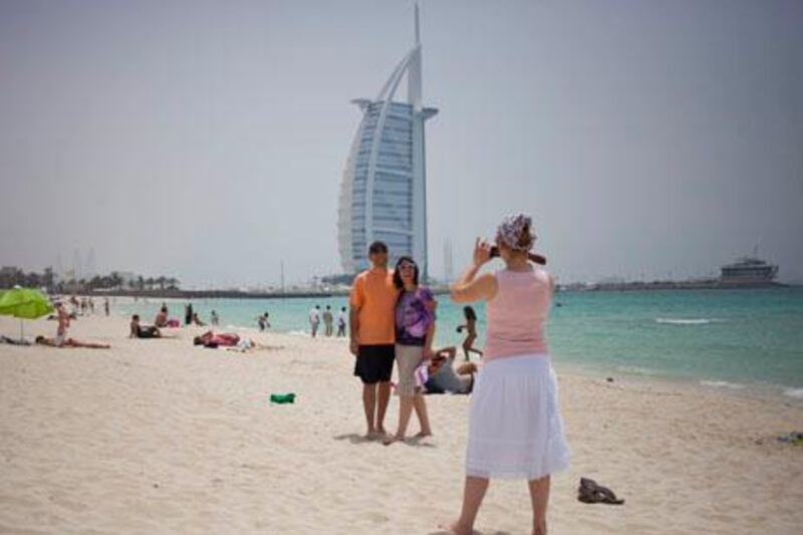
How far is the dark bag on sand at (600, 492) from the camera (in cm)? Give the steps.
Edge pixels: (577, 491), (624, 500)
Actual size ≈ 29.8 cm
Size in pixels = √((624 - 577)² + (500 - 491)²) = 48 px
Focal length ≈ 680 px
Distance from the camera = focal length · actual size / size in pixels = 680 · 29.8 / 48 = 422.2 cm
